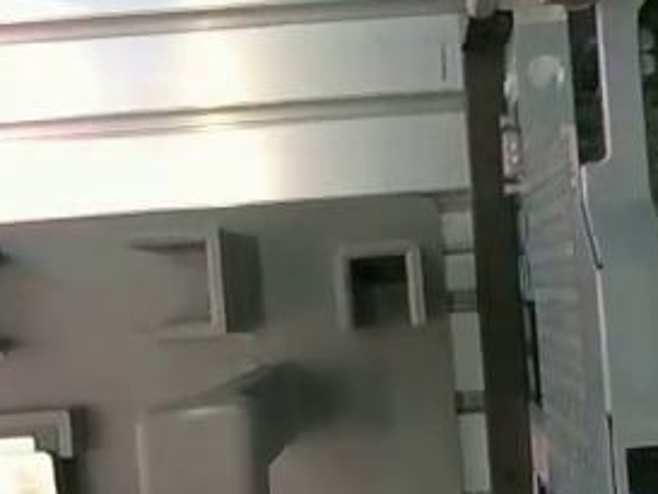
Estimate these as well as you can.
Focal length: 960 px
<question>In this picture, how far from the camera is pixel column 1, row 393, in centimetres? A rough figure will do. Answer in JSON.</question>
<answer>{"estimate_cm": 38}</answer>
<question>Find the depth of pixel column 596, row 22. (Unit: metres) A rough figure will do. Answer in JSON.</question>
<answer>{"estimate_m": 0.22}</answer>
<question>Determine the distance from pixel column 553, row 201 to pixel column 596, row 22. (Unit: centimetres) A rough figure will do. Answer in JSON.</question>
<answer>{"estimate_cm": 6}</answer>
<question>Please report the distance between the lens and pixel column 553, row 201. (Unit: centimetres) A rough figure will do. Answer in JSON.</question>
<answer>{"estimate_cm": 26}</answer>
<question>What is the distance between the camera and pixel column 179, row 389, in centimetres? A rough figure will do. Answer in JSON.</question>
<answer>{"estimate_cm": 37}</answer>
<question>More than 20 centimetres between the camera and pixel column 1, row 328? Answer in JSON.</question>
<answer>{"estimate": true}</answer>
